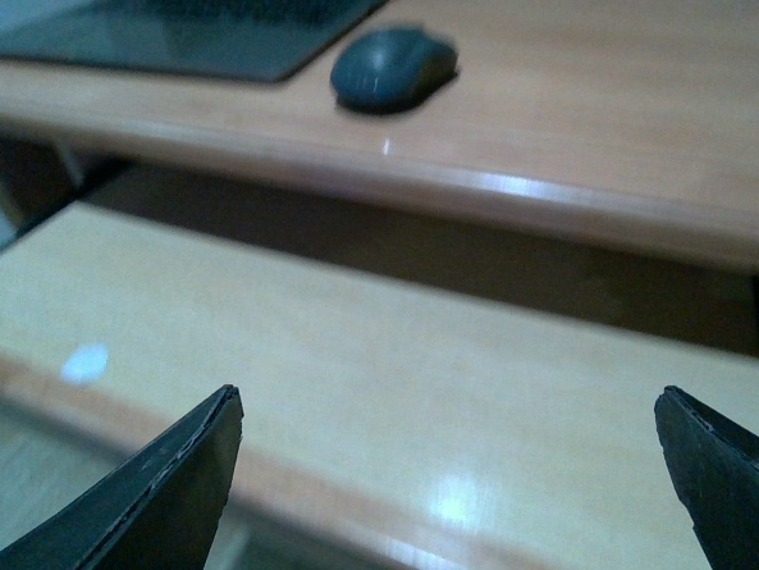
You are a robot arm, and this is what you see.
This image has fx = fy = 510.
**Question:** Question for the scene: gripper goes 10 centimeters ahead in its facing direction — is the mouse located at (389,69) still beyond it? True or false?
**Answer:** True

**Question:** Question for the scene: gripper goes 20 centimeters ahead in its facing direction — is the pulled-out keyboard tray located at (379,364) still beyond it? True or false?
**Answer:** False

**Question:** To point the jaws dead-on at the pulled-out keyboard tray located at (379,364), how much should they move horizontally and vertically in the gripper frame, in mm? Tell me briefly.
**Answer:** Go 21 millimeters left and 97 millimeters down.

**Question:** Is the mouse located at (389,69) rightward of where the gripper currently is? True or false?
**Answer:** False

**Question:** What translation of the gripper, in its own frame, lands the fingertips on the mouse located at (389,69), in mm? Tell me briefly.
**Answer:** Move 17 millimeters left, 33 millimeters up and 251 millimeters forward.

